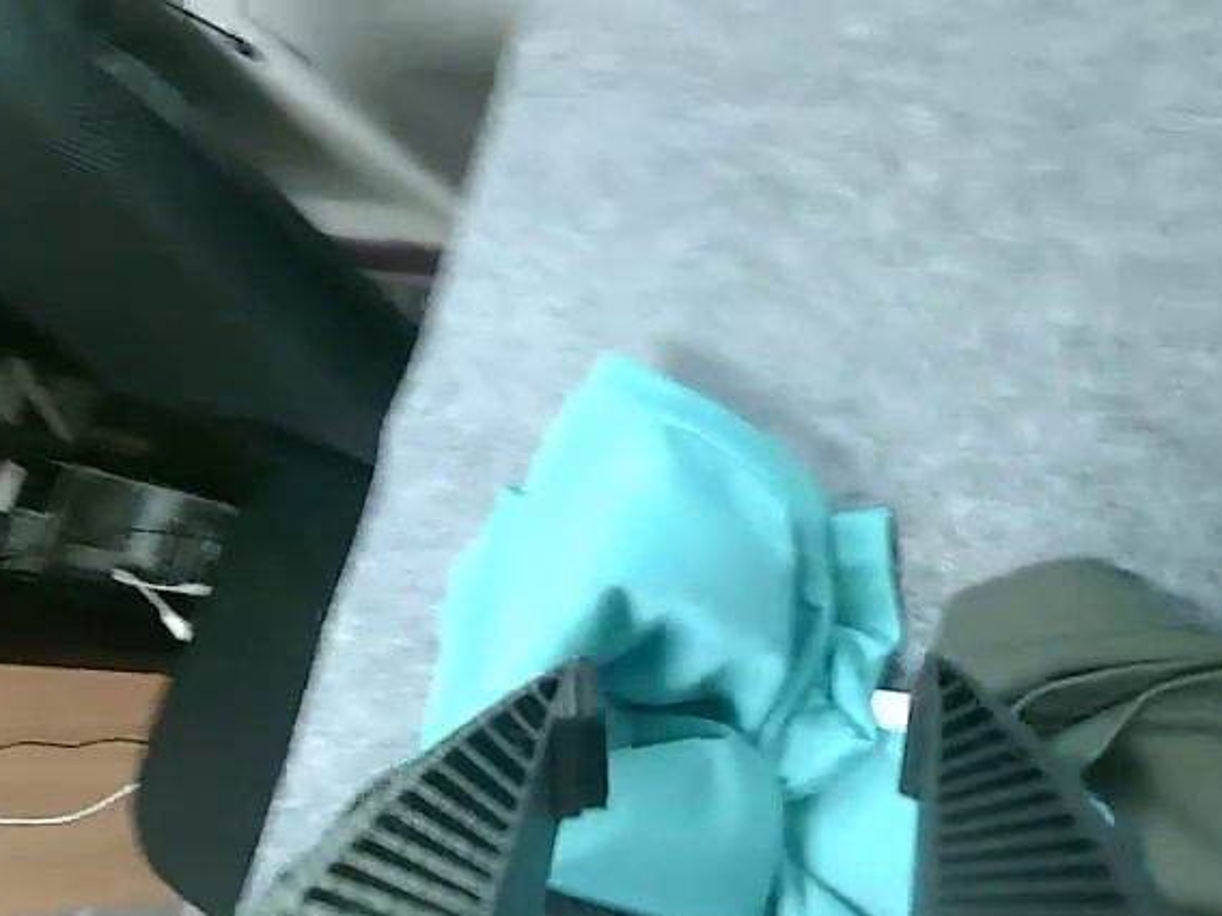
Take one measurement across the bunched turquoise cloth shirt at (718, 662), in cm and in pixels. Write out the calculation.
True size ≈ 12.6 cm
Endpoints: (628, 912), (794, 454)
Apparent size = √((794 − 628)² + (912 − 454)²) = 487 px
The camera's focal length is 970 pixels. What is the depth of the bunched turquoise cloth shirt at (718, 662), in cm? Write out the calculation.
Depth = focal length × true size / apparent size = 970 × 12.6 / 487 = 25.1 cm
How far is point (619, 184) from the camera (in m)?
0.364
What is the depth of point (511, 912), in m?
0.095
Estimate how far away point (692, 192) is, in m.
0.346
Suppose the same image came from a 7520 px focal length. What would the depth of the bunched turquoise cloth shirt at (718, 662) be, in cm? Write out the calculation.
Depth = focal length × true size / apparent size = 7520 × 12.6 / 487 = 194.6 cm
